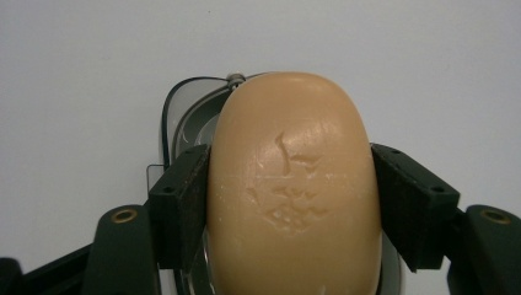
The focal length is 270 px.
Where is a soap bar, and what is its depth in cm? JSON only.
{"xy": [294, 209], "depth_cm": 7.5}
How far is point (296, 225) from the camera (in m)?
0.074
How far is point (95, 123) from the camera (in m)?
0.179
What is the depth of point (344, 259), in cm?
7.3
